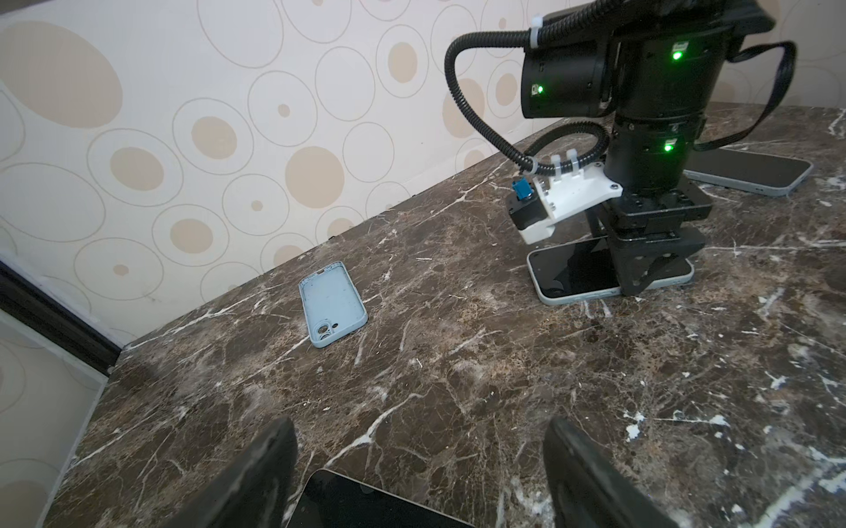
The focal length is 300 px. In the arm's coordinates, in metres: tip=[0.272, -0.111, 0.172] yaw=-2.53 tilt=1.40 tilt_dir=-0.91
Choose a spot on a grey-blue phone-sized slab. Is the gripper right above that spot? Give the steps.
Grey-blue phone-sized slab: at (333, 306)
Where the gripper would land: below the picture
Gap right in the picture ≈ -0.162 m
Gap up in the picture ≈ 0.252 m
Picture right, in the arm's axes = (cos(yaw), sin(yaw)) = (cos(-2.53), sin(-2.53)) = (-0.819, -0.574)
Picture up, in the arm's axes = (-sin(yaw), cos(yaw)) = (0.574, -0.819)
Move = gap right * picture right + gap up * picture up = -0.162 * (-0.819, -0.574) + 0.252 * (0.574, -0.819) = (0.277, -0.113) m
Goal = tip + move = (0.272, -0.111) + (0.277, -0.113) = (0.549, -0.224) m
Distance to move = sqrt(0.277^2 + (-0.113)^2) = 0.299 m
Lined up (within 0.02 m)? 0.299 >= 0.02, so no
